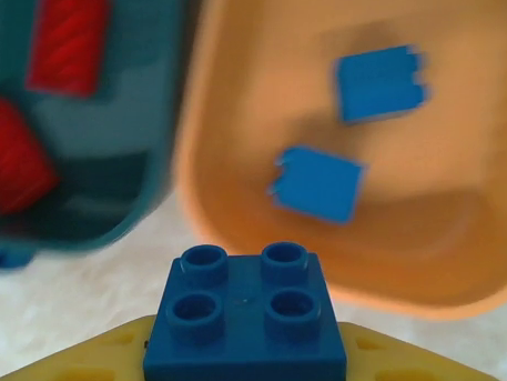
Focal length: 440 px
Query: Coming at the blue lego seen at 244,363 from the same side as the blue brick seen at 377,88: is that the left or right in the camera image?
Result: right
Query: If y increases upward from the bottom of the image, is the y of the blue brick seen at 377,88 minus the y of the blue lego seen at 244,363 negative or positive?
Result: positive
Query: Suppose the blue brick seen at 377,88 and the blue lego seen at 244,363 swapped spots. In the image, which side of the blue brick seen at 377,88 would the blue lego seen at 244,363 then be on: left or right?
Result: right
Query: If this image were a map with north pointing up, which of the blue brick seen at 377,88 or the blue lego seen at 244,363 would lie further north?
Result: the blue brick
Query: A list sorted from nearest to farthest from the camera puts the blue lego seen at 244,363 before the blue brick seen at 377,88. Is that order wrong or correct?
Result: correct
